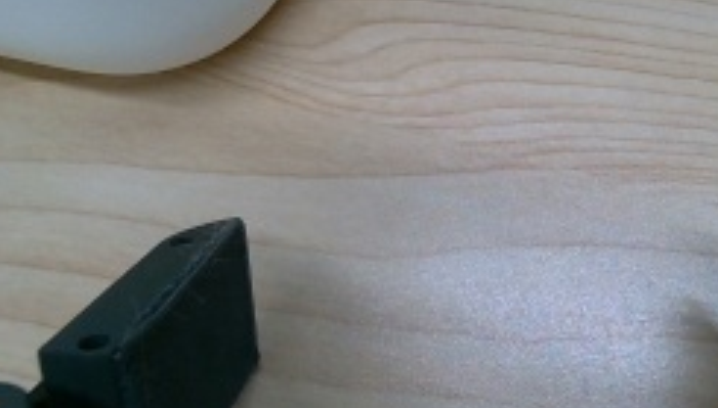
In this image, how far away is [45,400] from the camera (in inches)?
2.60

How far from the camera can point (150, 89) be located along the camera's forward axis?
135 millimetres

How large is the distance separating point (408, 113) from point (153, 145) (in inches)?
1.93

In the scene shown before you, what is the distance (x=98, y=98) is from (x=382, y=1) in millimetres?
62

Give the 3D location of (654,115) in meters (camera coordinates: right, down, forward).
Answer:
(0.058, -0.017, 0.119)

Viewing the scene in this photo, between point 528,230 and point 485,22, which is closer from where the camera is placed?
point 528,230

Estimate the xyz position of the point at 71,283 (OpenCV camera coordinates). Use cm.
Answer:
(-4.8, 1.4, 11.4)

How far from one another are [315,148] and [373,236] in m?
0.022

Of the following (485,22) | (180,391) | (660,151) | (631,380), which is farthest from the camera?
(485,22)

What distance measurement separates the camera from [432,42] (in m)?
0.134

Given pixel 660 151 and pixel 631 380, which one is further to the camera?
pixel 660 151

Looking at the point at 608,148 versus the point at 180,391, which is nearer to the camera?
the point at 180,391

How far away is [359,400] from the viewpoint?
98 mm

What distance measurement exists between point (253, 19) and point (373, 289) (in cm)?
5.5

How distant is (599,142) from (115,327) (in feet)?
0.295

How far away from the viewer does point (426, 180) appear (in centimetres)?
11.7

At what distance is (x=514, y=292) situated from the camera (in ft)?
0.342

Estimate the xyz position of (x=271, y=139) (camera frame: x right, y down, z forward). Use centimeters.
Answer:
(-1.6, -1.2, 12.6)

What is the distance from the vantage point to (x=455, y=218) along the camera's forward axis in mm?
113

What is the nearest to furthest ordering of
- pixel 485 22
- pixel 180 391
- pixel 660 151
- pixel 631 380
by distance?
pixel 180 391 → pixel 631 380 → pixel 660 151 → pixel 485 22

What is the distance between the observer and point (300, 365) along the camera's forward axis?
0.102 metres

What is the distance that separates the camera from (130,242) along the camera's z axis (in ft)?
0.384
